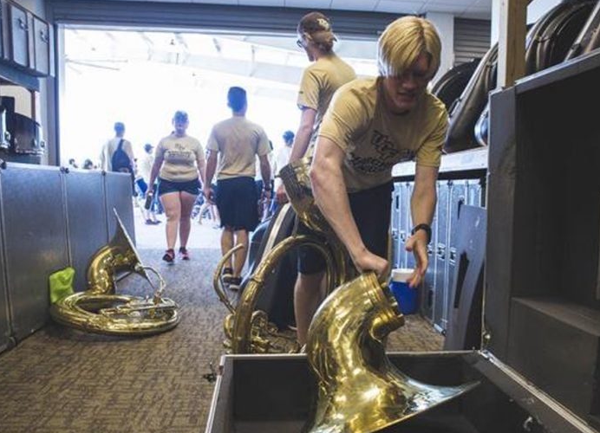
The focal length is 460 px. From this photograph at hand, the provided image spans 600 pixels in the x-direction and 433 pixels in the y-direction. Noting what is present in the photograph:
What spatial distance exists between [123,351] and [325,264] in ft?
3.38

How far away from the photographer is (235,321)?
1.25 meters

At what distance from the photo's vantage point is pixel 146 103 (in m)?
9.91

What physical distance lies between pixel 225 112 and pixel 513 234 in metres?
2.86

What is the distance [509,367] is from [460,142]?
4.27 ft

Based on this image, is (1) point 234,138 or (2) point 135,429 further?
(1) point 234,138

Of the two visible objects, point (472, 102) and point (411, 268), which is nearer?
point (472, 102)

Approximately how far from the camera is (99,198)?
2993 mm

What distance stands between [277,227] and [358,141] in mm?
1025

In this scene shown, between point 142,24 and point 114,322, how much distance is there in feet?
12.1

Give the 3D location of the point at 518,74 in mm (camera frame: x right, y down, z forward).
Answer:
(523, -339, 1107)

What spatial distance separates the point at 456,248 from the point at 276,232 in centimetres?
80

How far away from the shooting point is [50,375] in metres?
1.65

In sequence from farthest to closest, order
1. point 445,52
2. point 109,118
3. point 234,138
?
point 109,118
point 445,52
point 234,138

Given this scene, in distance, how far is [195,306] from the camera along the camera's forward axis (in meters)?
2.57

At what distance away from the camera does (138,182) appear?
9.31 meters

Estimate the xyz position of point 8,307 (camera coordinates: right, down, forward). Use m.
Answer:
(-1.17, 0.37, 1.87)

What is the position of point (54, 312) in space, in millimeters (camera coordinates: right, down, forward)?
(-1126, 439, 2129)

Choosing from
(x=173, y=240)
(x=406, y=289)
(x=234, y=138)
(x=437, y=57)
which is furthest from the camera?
(x=173, y=240)

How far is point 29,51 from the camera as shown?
11.2 feet

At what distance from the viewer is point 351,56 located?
257 inches

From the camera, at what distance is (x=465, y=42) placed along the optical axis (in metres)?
5.06

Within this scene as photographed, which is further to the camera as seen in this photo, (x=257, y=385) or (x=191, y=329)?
(x=191, y=329)
